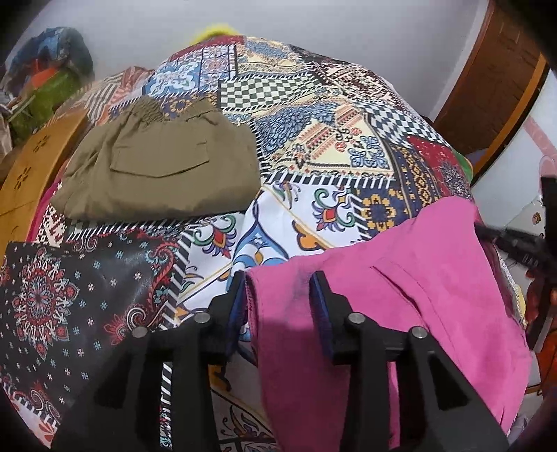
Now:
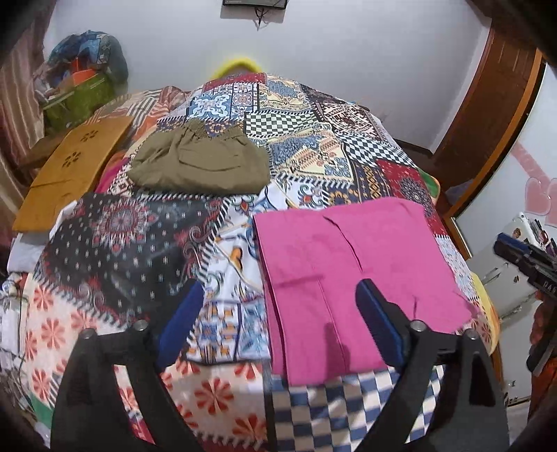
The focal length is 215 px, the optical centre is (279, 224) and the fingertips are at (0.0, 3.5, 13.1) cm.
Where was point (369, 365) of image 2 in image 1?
out of view
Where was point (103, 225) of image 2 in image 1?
[24, 304]
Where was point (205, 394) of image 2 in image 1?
out of view
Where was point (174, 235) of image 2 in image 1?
[104, 326]
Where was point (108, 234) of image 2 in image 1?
[29, 324]
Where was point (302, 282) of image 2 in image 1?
out of view
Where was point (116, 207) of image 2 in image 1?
[31, 272]
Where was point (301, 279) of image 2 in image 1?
out of view
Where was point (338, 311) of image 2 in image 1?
out of view
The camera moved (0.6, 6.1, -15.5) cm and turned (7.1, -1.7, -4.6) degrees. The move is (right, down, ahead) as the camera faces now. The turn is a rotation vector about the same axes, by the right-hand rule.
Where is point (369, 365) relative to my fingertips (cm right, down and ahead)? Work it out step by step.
Same point in image 1: out of view, so can't triangulate
Depth by eye ≈ 13.7 cm
Right of the camera ≈ 7.4 cm
Down from the camera ≈ 11.7 cm
Offset = (right, down, depth) - fingertips = (7.4, 11.7, 13.7) - (0.0, 3.5, 13.1) = (7.4, 8.2, 0.6) cm
Would closing now pinch that exact spot? no
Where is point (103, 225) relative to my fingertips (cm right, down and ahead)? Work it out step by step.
Same point in image 1: (24, 304)
Lens distortion: too large to triangulate
Depth by eye ≈ 22.2 cm
Right of the camera ≈ -24.3 cm
Down from the camera ≈ 0.2 cm
Offset = (right, down, depth) - fingertips = (-24.3, 0.2, 22.2) - (0.0, 3.5, 13.1) = (-24.3, -3.3, 9.1) cm
Would closing now pinch that exact spot? no
